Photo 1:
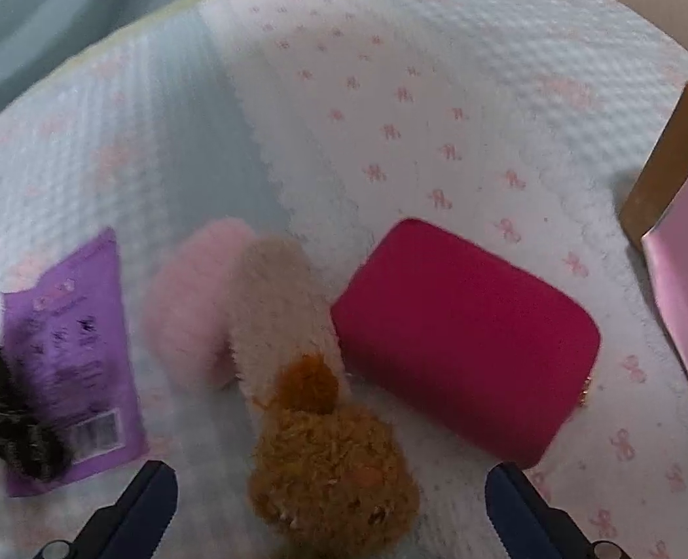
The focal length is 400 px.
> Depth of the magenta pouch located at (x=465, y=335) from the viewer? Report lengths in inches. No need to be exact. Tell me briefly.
Depth: 5 in.
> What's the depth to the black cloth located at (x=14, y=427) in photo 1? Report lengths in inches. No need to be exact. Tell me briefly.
Depth: 6 in.
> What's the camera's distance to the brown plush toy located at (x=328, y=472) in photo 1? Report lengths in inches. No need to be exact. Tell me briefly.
Estimated at 4 in.
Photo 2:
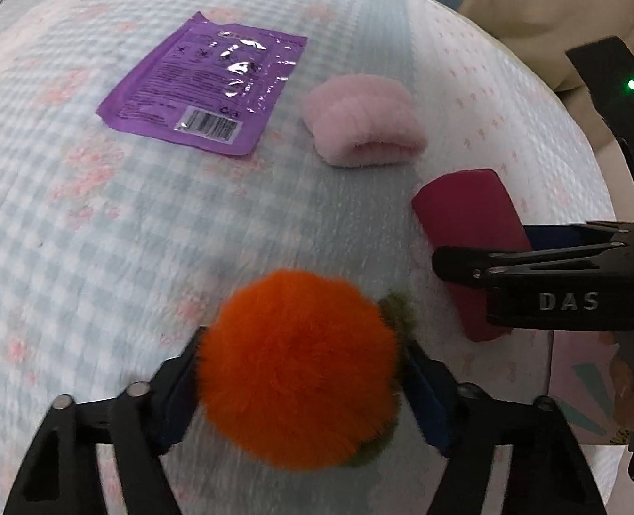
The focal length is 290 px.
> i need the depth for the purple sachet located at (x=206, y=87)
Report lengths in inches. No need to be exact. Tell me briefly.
Somewhere near 6 in.
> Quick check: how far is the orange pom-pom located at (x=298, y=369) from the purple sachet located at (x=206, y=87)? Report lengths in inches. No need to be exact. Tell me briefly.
Looks like 6 in.
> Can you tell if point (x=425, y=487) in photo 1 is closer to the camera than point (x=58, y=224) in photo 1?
yes
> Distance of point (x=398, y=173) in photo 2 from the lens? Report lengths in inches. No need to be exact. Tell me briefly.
Approximately 6 in.
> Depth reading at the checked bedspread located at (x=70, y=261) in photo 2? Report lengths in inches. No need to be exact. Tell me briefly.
Looks like 4 in.
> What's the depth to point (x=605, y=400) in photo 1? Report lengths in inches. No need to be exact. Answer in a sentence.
Point (x=605, y=400) in photo 1 sits about 5 in away.
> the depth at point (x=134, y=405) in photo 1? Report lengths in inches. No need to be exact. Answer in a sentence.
The camera is 6 in from point (x=134, y=405) in photo 1.
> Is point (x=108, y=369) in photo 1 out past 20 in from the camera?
no
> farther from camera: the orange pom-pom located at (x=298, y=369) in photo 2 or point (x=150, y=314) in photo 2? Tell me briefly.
Point (x=150, y=314) in photo 2.
